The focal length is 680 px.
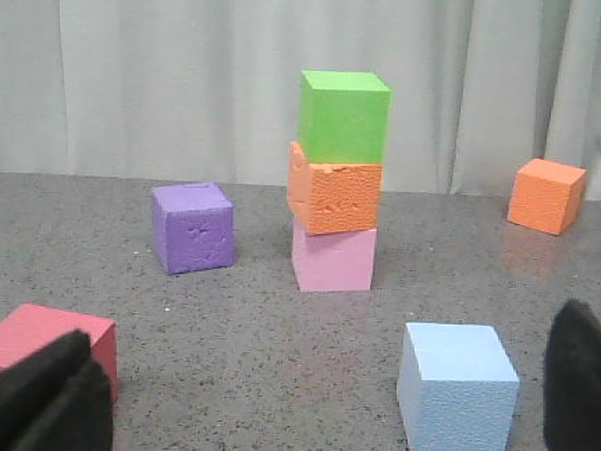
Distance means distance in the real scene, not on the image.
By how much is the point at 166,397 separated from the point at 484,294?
11.67 inches

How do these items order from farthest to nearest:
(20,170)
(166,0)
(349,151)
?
(20,170)
(166,0)
(349,151)

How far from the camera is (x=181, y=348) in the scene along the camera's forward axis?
0.510 m

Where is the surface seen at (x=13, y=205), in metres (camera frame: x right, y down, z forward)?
(-0.291, -0.020, 0.719)

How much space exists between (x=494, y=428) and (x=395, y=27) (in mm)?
477

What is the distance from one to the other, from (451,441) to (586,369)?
34.8cm

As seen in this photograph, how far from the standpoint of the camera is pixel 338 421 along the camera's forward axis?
446 millimetres

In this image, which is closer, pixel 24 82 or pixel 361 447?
pixel 361 447

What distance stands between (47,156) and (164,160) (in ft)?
0.420

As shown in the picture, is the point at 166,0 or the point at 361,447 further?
the point at 166,0

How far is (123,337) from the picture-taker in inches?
20.46

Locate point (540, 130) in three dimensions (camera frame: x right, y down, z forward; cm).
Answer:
(28.6, -11.4, 80.1)

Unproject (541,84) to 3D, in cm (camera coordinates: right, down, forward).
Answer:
(27.7, -16.2, 77.1)

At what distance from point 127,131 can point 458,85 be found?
1.240ft

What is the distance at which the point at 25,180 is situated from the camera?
78.1cm

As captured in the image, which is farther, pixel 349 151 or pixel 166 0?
pixel 166 0

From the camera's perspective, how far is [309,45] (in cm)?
75.5

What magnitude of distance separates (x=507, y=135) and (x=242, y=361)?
0.448 metres

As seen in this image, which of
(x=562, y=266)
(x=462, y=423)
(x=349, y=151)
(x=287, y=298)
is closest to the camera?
(x=462, y=423)

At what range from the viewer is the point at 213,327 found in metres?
0.536

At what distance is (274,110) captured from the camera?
78.2cm

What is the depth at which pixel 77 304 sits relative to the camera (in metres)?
0.558

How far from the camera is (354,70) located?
0.764 metres
